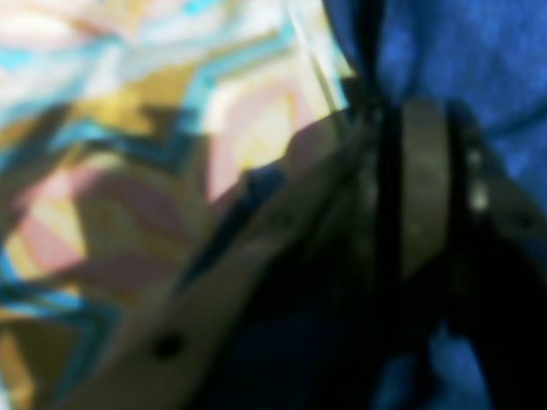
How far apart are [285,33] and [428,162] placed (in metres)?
0.04

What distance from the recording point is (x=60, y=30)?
4.48 inches

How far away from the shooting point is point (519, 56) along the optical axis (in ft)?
0.37

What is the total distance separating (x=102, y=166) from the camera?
116 mm

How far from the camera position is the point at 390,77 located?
11.0 centimetres

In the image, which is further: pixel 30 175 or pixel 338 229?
pixel 30 175

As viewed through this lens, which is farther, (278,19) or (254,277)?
(278,19)

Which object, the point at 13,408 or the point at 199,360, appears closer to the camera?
the point at 199,360

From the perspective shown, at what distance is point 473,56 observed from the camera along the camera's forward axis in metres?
0.11

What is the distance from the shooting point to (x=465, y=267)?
0.09 meters

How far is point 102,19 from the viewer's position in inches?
4.49

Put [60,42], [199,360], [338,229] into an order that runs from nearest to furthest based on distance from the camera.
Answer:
[199,360] → [338,229] → [60,42]

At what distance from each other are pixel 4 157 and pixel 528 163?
104 millimetres

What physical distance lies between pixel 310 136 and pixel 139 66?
0.04 metres

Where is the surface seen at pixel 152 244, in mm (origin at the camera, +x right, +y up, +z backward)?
(-22, -7, -118)

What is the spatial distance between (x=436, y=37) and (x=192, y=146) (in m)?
0.06

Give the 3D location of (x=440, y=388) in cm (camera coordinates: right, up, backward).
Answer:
(3.5, -3.8, -11.3)

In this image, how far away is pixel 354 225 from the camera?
93 millimetres

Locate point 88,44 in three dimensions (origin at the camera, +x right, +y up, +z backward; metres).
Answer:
(-0.033, 0.031, -0.114)

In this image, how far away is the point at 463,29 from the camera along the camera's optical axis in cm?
11.3

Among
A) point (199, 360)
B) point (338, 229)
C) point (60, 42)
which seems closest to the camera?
point (199, 360)

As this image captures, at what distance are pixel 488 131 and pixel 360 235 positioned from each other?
0.146 ft

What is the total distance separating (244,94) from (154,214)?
2.9 centimetres
